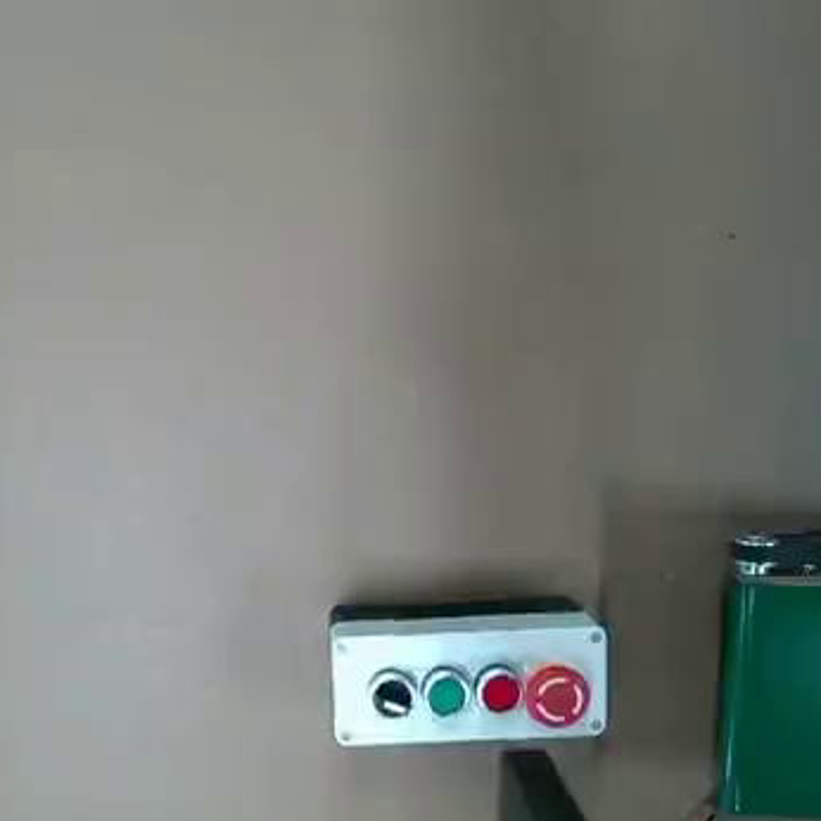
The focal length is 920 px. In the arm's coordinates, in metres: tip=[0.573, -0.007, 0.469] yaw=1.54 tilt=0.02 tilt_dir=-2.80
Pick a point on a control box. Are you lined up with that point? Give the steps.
Control box: at (447, 672)
Spot straight below the gripper: (288, 465)
Offset right in the picture ≈ 0.099 m
Offset up in the picture ≈ -0.120 m
Picture right, in the arm's axes = (cos(yaw), sin(yaw)) = (cos(1.54), sin(1.54)) = (0.031, 1.000)
Picture up, in the arm's axes = (-sin(yaw), cos(yaw)) = (-1.000, 0.031)
Move = offset right × picture right + offset up × picture up = 0.099 × (0.031, 1.000) + (-0.120) × (-1.000, 0.031) = (0.123, 0.095) m
Goal = tip + move = (0.573, -0.007) + (0.123, 0.095) = (0.696, 0.088) m
Distance to move = √(0.123² + 0.095²) = 0.155 m
Lined up (within 0.02 m)? 0.155 ≥ 0.02, so no
